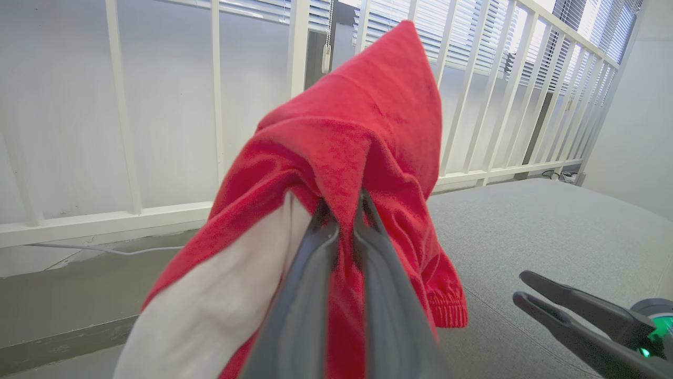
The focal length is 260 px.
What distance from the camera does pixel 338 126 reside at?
0.080 metres

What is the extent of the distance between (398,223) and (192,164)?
2.958 ft

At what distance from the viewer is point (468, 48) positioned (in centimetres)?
108.2

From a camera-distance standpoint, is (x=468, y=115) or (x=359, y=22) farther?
(x=468, y=115)

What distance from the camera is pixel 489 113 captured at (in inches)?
52.92

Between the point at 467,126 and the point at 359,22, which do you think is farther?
the point at 467,126

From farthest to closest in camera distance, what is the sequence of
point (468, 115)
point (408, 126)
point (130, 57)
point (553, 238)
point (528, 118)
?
point (528, 118), point (468, 115), point (130, 57), point (553, 238), point (408, 126)

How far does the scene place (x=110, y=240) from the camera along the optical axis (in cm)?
77.8

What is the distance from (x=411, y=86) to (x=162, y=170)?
92.1 cm

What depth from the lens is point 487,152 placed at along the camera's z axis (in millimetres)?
1426

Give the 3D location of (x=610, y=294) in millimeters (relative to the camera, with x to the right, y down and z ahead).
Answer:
(450, 185, 398)

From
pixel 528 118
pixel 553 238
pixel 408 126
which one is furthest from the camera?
pixel 528 118

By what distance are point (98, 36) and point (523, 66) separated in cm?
167.2

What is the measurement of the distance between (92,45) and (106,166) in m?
0.327

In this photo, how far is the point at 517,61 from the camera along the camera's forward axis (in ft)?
4.028

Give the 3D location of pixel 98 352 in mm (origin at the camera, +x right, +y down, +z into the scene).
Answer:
(-519, 373, 528)

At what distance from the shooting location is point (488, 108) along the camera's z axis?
52.08 inches

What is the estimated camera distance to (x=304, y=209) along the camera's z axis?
0.092 meters

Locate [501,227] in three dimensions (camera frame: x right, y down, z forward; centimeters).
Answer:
(36.5, 10.1, 56.3)

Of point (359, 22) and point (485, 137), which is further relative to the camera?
point (485, 137)

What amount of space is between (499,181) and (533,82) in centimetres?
59.0

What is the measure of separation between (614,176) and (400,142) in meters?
2.868

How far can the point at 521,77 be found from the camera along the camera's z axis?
1377mm
